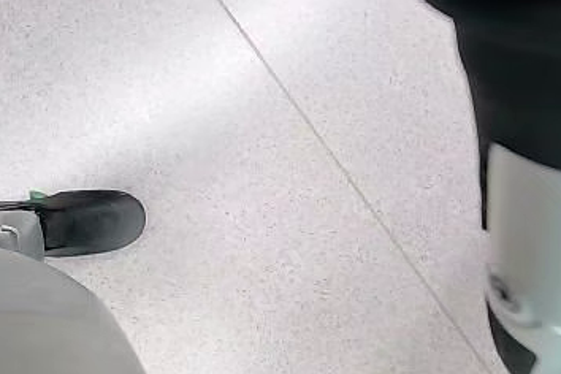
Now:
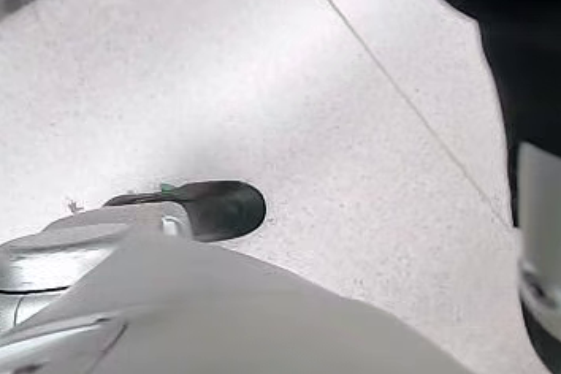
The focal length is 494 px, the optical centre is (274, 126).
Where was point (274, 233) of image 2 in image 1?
[154, 243]
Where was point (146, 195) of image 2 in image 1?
[9, 203]
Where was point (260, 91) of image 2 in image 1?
[146, 95]
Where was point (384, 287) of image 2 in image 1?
[267, 296]
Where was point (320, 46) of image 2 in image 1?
[212, 52]
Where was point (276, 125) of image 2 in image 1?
[161, 131]
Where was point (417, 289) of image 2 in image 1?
[300, 297]
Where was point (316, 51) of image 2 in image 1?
[207, 57]
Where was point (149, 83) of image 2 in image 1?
[22, 82]
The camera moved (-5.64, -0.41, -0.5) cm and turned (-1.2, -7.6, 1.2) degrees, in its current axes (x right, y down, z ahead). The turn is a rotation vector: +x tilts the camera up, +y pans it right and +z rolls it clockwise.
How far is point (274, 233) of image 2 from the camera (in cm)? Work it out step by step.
Same point in image 1: (154, 243)
Lens distortion: small
Corrected for the turn = (154, 243) rotated by (1.2, 7.6, -1.2) degrees = (224, 231)
Parallax in x = 224 - 274 = -50 px
Pixels from centre = 224 - 274 = -50 px
Depth = (focal length * move right - pixels from centre * move ahead) / parallax = (494 * (-5.64) - (-50) * (-0.5)) / (-50) = (-2786.16 - 25) / (-50) = -2811.16 / (-50) = 56.2 cm
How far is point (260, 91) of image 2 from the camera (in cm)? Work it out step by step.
Same point in image 1: (146, 95)
Lens distortion: small
Corrected for the turn = (146, 95) rotated by (1.2, 7.6, -1.2) degrees = (213, 87)
Parallax in x = 213 - 260 = -47 px
Pixels from centre = 213 - 274 = -61 px
Depth = (focal length * move right - pixels from centre * move ahead) / parallax = (494 * (-5.64) - (-61) * (-0.5)) / (-47) = (-2786.16 - 30.5) / (-47) = -2816.66 / (-47) = 59.9 cm
